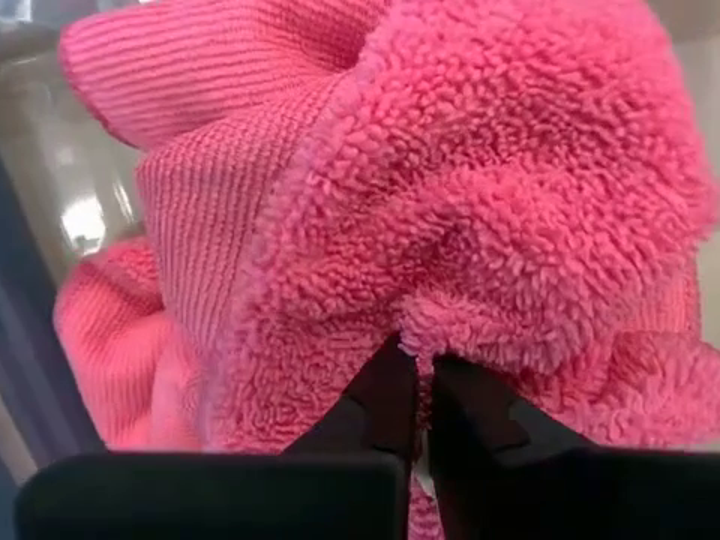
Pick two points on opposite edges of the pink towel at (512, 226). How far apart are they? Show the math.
True size: about 11.5 cm
Edge pixels: (147, 226), (711, 226)
Size in the image = 711 - 147 = 564 px
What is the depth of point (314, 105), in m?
0.10
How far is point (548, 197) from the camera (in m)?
0.09
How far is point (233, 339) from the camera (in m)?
0.10
